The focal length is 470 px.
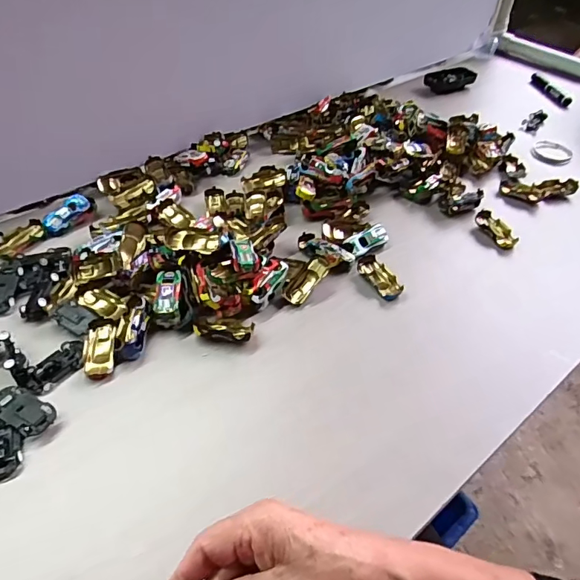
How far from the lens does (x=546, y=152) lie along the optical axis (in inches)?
30.23

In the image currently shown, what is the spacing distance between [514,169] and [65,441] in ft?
2.279

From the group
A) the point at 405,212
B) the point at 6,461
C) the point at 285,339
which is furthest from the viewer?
the point at 405,212

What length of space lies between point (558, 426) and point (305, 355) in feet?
3.401

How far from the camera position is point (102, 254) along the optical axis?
1.746 ft

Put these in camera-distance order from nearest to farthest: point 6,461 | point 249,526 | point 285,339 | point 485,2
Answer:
point 249,526 < point 6,461 < point 285,339 < point 485,2

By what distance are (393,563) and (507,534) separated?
3.244 ft

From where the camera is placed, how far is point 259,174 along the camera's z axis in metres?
0.657

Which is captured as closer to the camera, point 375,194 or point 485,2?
point 375,194

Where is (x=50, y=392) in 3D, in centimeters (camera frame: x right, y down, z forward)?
(-22.4, 9.7, 44.0)

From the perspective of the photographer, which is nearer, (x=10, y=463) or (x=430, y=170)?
(x=10, y=463)

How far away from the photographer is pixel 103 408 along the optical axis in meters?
0.434

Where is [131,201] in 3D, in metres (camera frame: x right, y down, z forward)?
(-0.213, -0.119, 0.630)

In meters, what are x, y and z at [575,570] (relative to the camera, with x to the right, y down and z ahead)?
(0.617, 0.607, 1.014)

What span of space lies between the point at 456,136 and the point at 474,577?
2.081 feet

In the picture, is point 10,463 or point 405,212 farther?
point 405,212

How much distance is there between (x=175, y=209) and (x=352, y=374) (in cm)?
31.8

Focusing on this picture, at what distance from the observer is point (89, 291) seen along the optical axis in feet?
1.729

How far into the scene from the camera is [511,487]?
3.637 ft

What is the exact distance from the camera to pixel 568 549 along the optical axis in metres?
1.041

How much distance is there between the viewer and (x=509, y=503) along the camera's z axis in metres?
1.089

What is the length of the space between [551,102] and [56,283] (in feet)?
3.012

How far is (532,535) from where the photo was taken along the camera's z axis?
1.051 m
